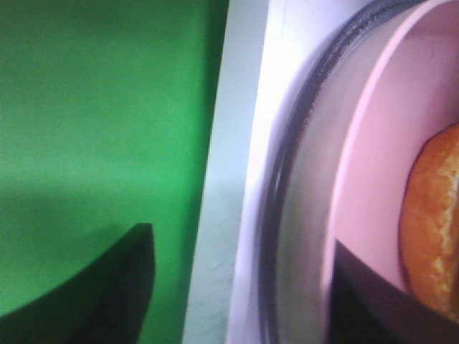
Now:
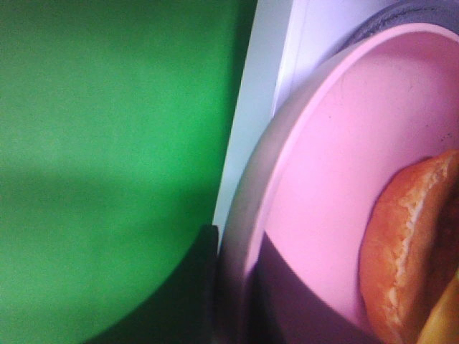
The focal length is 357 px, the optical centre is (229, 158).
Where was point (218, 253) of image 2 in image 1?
on the gripper
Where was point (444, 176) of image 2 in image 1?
out of view
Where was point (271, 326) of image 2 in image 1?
on the gripper
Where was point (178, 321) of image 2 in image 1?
on the gripper
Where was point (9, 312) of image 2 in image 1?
out of view
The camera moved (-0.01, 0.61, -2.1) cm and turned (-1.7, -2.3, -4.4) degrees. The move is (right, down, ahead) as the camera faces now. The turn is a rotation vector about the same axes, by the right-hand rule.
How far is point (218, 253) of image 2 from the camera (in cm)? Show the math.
In image 1: it moves with the camera, so can't triangulate
Estimated depth: about 10.1 cm
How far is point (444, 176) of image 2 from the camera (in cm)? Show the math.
In image 1: out of view, so can't triangulate
Estimated depth: about 15.4 cm
